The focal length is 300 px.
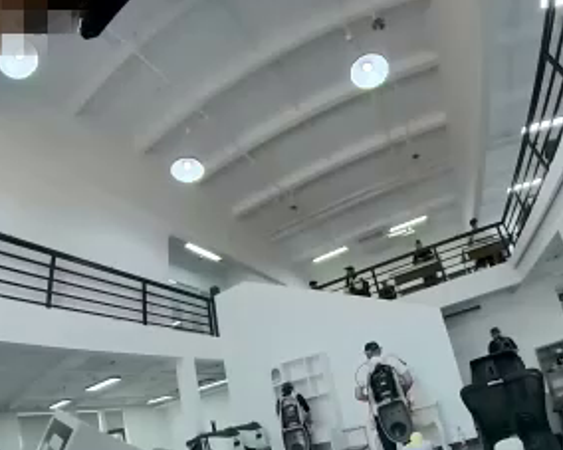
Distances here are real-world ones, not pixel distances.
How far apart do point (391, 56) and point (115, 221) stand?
214.44 inches

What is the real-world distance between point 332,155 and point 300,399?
5.034 meters

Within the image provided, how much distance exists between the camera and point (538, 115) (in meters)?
3.237

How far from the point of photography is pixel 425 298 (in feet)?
16.144

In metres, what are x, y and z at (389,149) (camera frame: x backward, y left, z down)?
(-6.490, -2.267, -1.731)

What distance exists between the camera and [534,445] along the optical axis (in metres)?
0.978

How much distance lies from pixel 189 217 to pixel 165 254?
1141 mm

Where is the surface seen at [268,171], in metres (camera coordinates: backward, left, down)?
(-6.815, 0.284, -1.154)

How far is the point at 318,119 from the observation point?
6027 millimetres

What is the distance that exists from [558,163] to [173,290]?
5738 millimetres

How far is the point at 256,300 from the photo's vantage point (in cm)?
520.1

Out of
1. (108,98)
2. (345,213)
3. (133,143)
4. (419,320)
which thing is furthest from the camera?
(345,213)

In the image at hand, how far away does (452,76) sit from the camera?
4.922m

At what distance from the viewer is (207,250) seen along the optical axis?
638.2 cm

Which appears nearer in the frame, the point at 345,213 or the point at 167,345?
the point at 167,345

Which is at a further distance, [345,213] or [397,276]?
[345,213]

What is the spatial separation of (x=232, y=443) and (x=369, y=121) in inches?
244.65

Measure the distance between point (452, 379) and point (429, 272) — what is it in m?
2.574

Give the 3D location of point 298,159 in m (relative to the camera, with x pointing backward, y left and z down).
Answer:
(-6.674, -0.336, -1.397)

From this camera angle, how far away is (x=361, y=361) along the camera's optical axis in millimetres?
3806

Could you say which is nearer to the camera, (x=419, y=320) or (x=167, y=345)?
(x=419, y=320)

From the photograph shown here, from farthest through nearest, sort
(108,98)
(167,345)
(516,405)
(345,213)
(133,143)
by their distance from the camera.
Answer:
1. (345,213)
2. (133,143)
3. (108,98)
4. (167,345)
5. (516,405)

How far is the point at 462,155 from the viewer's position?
5977 millimetres
